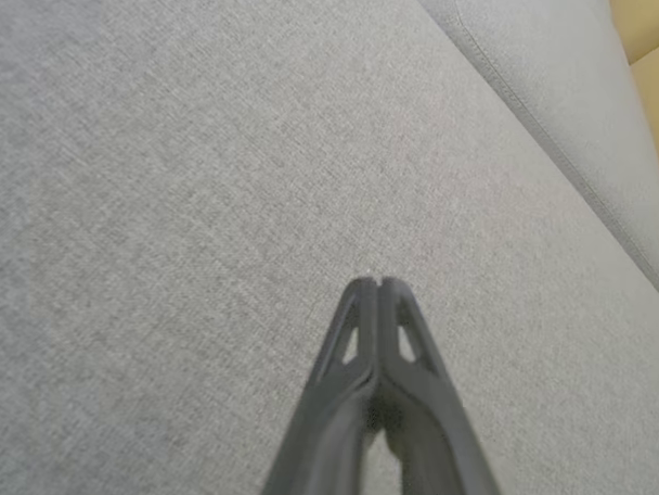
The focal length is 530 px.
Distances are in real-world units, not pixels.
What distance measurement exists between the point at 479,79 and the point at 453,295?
0.24 m

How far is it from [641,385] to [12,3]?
1.158ft

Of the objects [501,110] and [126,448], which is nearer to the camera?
[126,448]

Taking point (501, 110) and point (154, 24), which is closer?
point (154, 24)

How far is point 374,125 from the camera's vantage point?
245 mm

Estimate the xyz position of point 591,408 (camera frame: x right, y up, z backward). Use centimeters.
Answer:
(13.2, -8.2, -25.6)

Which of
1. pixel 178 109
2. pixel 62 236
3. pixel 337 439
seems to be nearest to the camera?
pixel 337 439

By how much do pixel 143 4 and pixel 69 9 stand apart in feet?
0.09

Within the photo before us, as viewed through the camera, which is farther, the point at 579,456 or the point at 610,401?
the point at 610,401

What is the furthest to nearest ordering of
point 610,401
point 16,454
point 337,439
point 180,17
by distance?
1. point 610,401
2. point 180,17
3. point 16,454
4. point 337,439

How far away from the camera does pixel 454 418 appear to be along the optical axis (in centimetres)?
6.9

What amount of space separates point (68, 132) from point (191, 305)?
2.28 inches

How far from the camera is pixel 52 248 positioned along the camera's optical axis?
13.6 centimetres

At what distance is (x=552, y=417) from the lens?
23.1cm

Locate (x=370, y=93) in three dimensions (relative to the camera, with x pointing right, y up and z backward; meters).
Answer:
(0.020, 0.074, -0.255)

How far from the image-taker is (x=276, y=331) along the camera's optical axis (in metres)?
0.16

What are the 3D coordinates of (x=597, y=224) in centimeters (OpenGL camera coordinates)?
(22.1, 1.9, -41.9)

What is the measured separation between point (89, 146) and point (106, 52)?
0.04m

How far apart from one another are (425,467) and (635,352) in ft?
1.05

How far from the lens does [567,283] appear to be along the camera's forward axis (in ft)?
1.00

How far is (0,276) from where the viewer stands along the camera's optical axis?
0.13 metres

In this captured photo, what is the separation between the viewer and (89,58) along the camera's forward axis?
0.17 meters

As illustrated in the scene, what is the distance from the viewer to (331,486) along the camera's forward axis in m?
0.06
